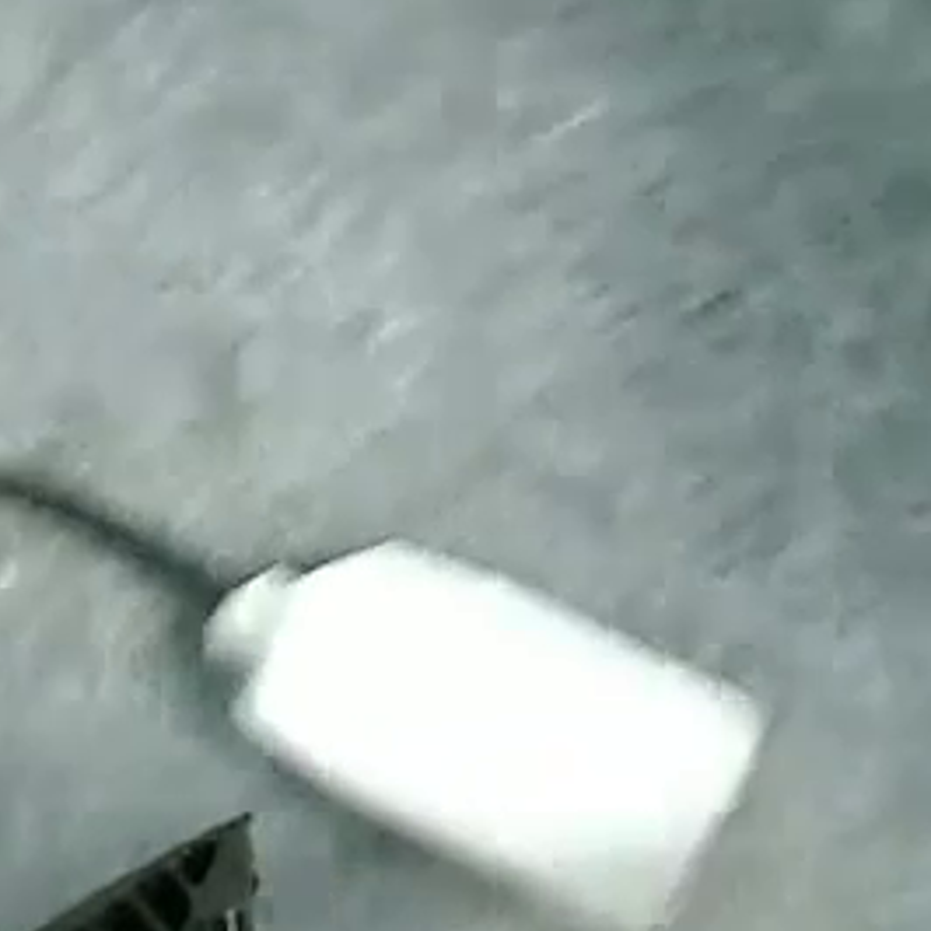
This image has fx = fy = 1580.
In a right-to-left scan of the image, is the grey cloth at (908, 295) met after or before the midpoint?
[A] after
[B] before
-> B
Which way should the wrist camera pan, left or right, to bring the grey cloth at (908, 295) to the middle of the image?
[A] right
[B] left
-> A
